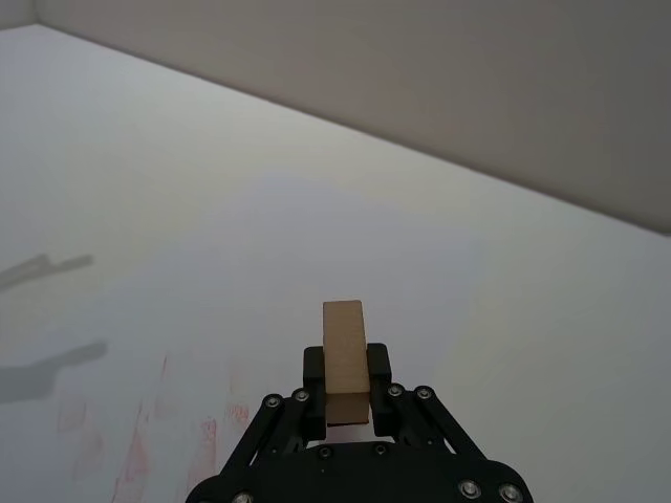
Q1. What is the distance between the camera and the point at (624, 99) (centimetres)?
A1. 30.7 centimetres

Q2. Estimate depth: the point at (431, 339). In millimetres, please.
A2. 261 millimetres

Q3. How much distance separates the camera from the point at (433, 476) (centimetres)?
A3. 10.1 centimetres

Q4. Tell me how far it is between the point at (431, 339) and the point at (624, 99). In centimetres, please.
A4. 23.6 centimetres

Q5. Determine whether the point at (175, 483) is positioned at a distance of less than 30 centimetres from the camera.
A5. yes

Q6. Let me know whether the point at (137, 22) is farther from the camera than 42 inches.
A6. no

